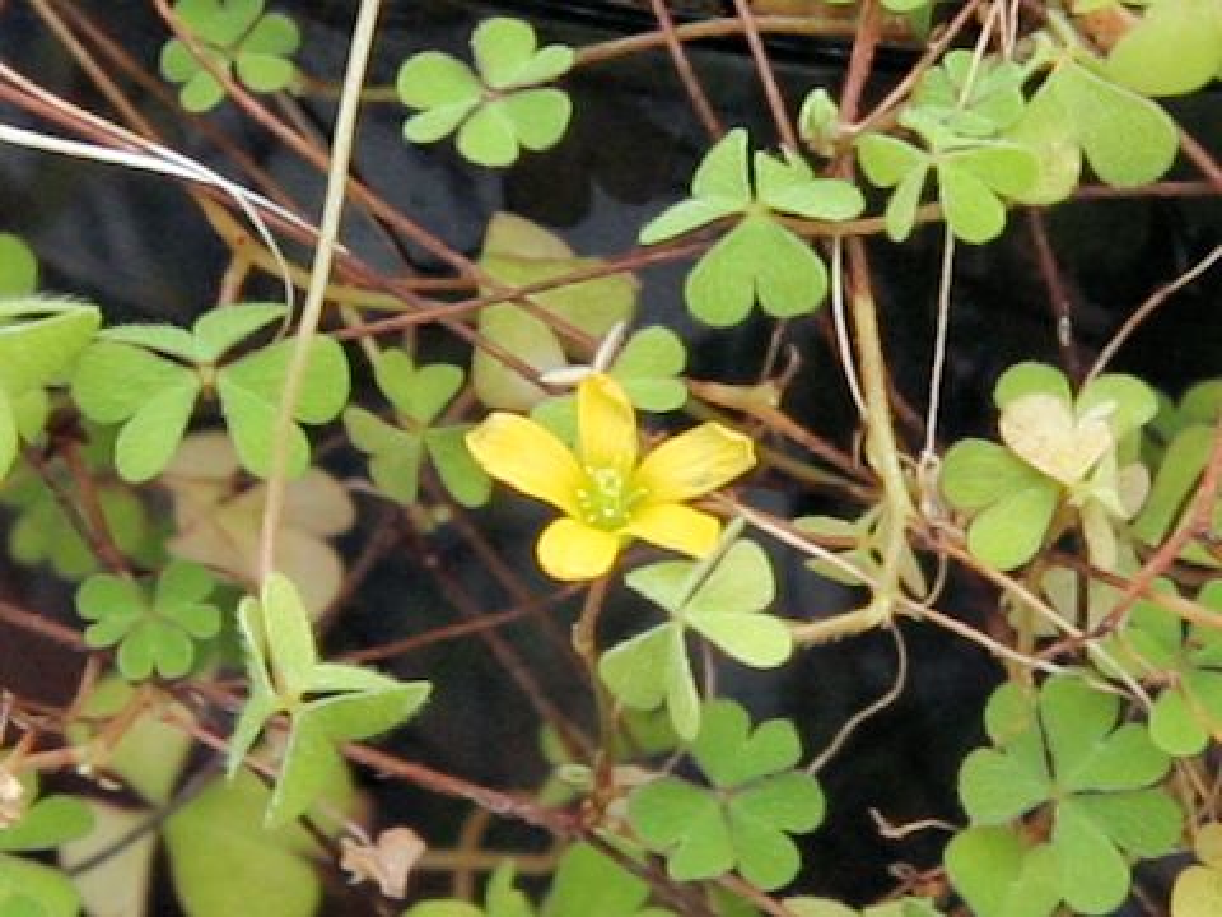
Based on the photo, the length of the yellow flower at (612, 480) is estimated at 1.4 cm.
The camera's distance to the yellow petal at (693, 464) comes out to 15.7 cm.
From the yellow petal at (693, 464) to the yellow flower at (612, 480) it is 0.4 cm.
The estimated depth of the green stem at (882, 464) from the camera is 15.9 cm.
